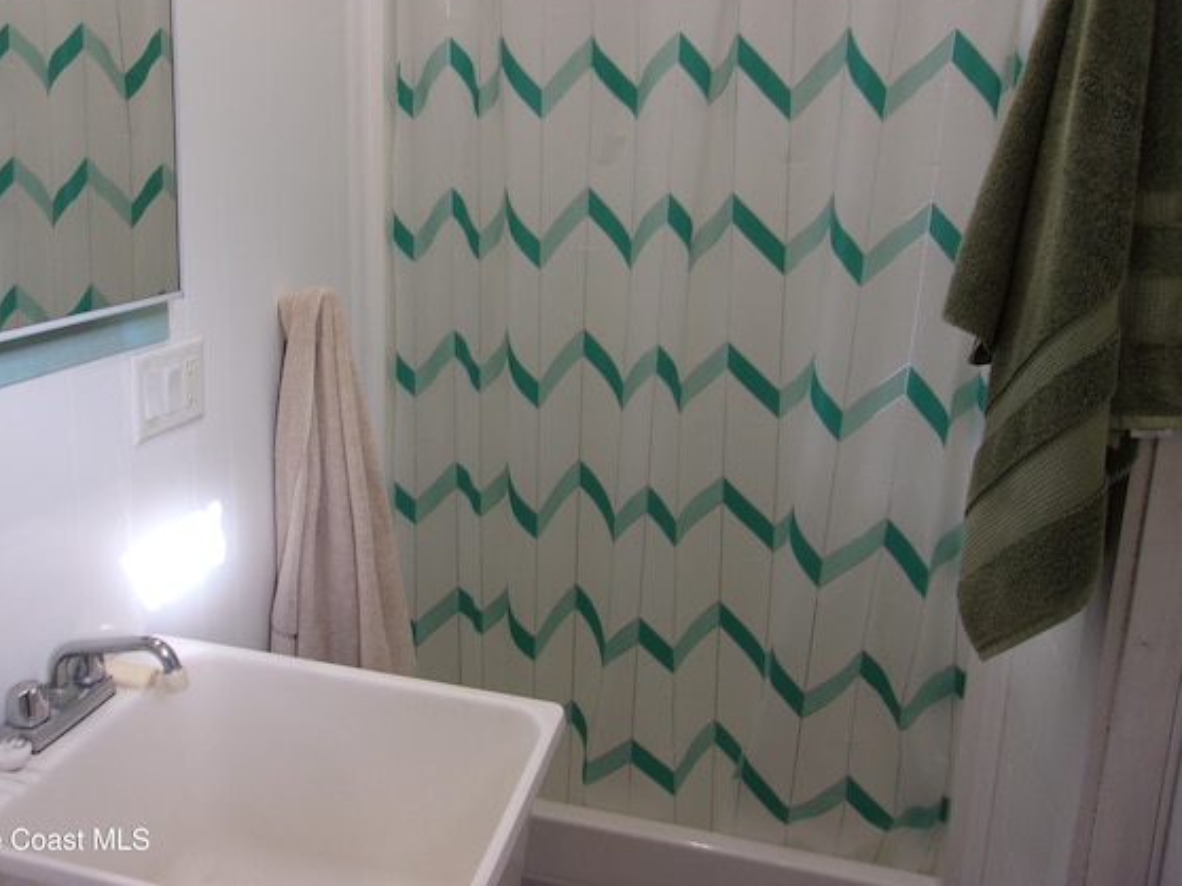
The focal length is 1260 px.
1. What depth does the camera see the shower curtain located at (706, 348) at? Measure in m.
Looks like 2.123 m.
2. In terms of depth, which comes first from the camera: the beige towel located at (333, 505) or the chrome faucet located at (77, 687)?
The closer one is the chrome faucet.
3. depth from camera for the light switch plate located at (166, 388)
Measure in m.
The light switch plate located at (166, 388) sits about 1.664 m away.
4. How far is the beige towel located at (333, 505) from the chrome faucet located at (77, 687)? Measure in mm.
Best guess: 553 mm.
